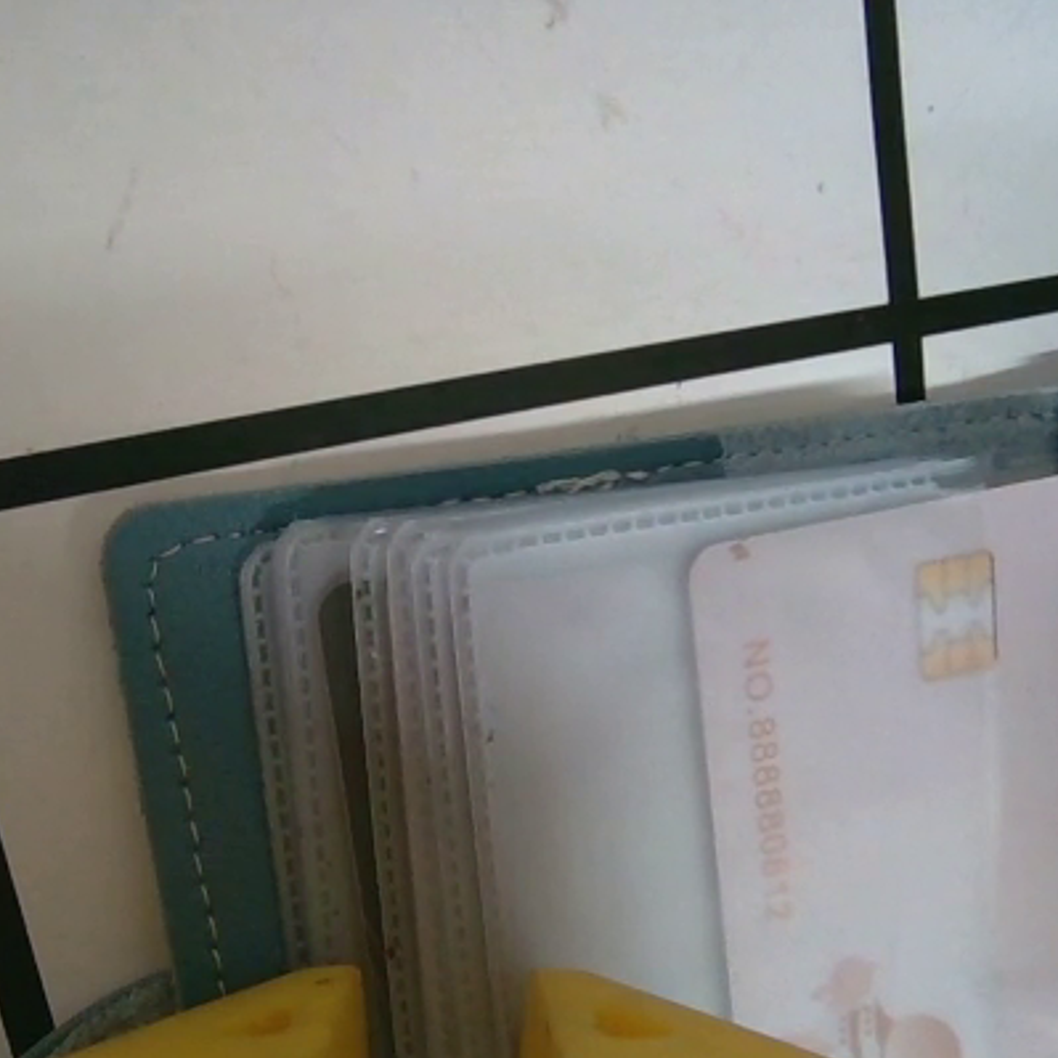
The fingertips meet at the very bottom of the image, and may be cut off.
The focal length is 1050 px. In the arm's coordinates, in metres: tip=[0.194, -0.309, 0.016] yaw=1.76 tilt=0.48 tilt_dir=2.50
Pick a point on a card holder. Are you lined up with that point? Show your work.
Card holder: at (184, 722)
Going straight down, the gripper lands at: (445, 1016)
Error right in the image: about -0.021 m
Error up in the image: about 0.027 m
Image right, in the arm's axes = (cos(yaw), sin(yaw)) = (cos(1.76), sin(1.76)) = (-0.188, 0.982)
Image up, in the arm's axes = (-sin(yaw), cos(yaw)) = (-0.982, -0.188)
Move = error right * image right + error up * image up = -0.021 * (-0.188, 0.982) + 0.027 * (-0.982, -0.188) = (-0.023, -0.026) m
Target = tip + move = (0.194, -0.309) + (-0.023, -0.026) = (0.171, -0.335) m
Distance to move = sqrt((-0.023)^2 + (-0.026)^2) = 0.035 m
Lined up (within 0.02 m)? 0.035 >= 0.02, so no
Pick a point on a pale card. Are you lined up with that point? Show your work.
Pale card: at (940, 818)
Going straight down, the gripper lands at: (445, 1016)
Error right in the image: about 0.049 m
Error up in the image: about 0.015 m
Image right, in the arm's axes = (cos(yaw), sin(yaw)) = (cos(1.76), sin(1.76)) = (-0.188, 0.982)
Image up, in the arm's axes = (-sin(yaw), cos(yaw)) = (-0.982, -0.188)
Move = error right * image right + error up * image up = 0.049 * (-0.188, 0.982) + 0.015 * (-0.982, -0.188) = (-0.024, 0.045) m
Target = tip + move = (0.194, -0.309) + (-0.024, 0.045) = (0.170, -0.264) m
Distance to move = sqrt((-0.024)^2 + 0.045^2) = 0.051 m
Lined up (within 0.02 m)? 0.051 >= 0.02, so no
